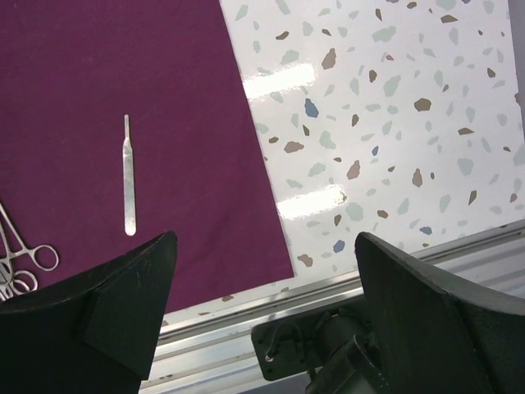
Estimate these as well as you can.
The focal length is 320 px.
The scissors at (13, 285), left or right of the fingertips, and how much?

Should be 274 millimetres to the left.

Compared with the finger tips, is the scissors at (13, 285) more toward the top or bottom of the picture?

The scissors at (13, 285) is closer to the bottom edge than the finger tips.

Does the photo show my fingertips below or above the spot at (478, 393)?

In the photo, the fingertips are above the spot at (478, 393).

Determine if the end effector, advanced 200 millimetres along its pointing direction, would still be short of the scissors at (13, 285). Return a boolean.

False

